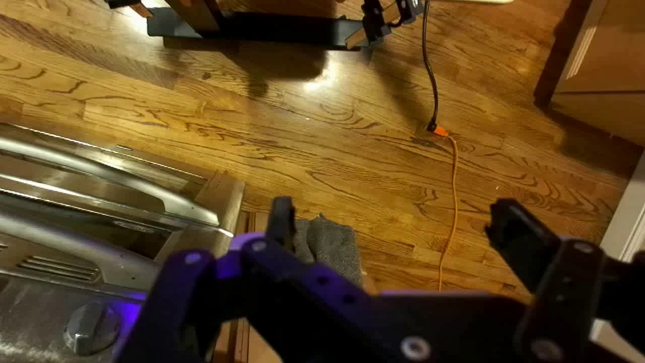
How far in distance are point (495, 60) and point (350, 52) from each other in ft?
1.77

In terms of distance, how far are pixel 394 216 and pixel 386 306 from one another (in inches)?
53.67

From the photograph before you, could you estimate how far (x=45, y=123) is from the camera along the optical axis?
115.3 centimetres

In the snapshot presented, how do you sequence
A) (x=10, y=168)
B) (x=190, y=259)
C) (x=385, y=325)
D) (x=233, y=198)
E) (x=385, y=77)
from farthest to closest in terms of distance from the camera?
(x=385, y=77) > (x=233, y=198) > (x=10, y=168) > (x=190, y=259) > (x=385, y=325)

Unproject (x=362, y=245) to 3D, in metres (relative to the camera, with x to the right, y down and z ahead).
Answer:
(0.146, 0.241, 1.419)

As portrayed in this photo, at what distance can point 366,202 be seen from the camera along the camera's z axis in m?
1.39

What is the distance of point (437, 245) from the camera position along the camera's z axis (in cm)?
147.1

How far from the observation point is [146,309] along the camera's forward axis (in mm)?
88

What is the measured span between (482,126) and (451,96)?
17.6 centimetres

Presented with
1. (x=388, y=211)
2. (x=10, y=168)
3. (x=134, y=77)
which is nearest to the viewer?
(x=10, y=168)

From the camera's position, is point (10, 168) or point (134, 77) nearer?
point (10, 168)

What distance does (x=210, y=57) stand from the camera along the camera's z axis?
1.20 m

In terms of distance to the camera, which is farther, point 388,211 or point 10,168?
point 388,211

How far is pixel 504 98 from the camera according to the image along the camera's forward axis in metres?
1.39

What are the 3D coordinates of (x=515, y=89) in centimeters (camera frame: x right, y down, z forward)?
(71.7, -34.8, 139.0)

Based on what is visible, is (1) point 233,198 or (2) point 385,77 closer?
(1) point 233,198

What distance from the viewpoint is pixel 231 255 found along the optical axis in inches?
4.68

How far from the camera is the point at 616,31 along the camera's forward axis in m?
1.17

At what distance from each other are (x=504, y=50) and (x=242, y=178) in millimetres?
1054

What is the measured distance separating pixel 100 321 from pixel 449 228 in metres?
1.30

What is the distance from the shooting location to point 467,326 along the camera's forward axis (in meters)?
0.09

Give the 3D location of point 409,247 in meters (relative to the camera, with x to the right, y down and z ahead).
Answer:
(0.334, 0.257, 1.453)

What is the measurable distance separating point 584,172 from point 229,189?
55.38 inches
